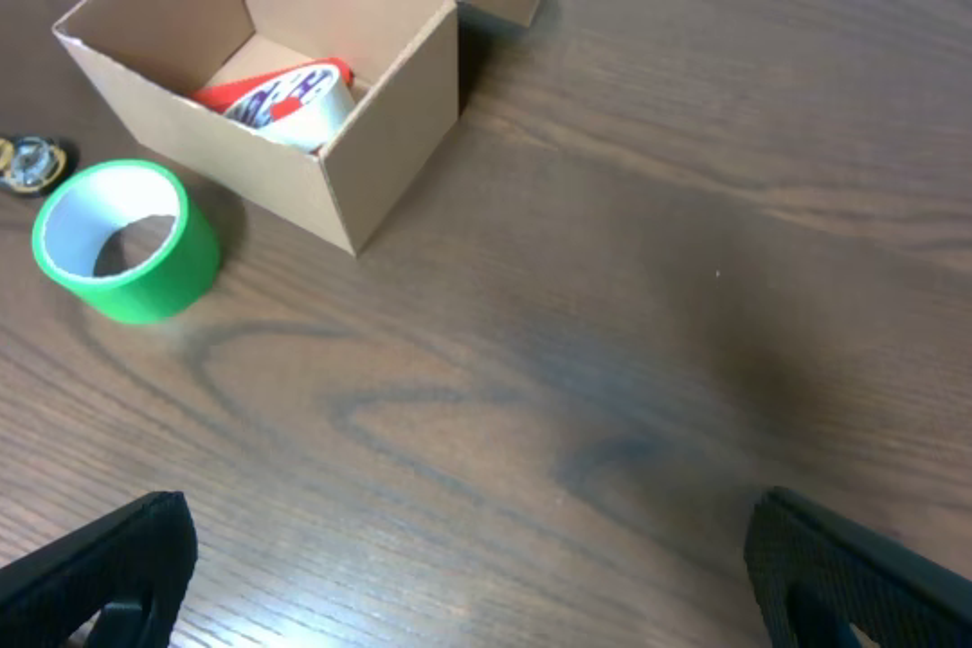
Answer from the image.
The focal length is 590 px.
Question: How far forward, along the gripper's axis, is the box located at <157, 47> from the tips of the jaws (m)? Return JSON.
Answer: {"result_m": 0.352}

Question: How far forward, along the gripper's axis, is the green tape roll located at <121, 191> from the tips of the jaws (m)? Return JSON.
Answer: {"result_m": 0.293}

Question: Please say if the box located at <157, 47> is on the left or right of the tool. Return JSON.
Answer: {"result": "left"}

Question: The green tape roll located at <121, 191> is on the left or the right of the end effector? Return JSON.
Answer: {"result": "left"}

